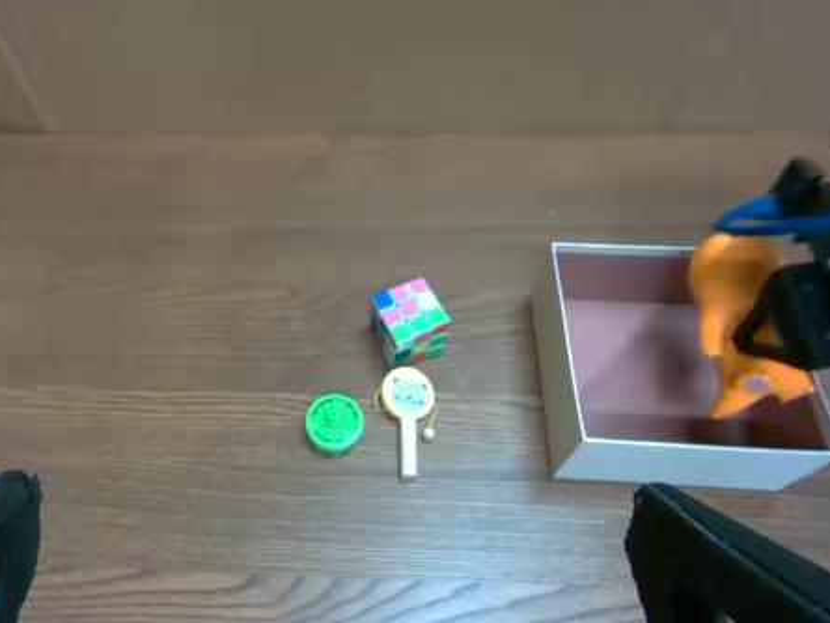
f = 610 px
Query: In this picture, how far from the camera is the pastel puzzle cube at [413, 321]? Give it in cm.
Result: Around 55.8 centimeters.
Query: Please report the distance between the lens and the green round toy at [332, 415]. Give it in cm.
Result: Around 54.7 centimeters.
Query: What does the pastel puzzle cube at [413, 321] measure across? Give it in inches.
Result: Around 2.6 inches.
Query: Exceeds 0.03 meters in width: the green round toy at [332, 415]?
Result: Yep.
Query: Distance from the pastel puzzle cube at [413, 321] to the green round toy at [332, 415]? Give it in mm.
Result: Around 112 millimeters.
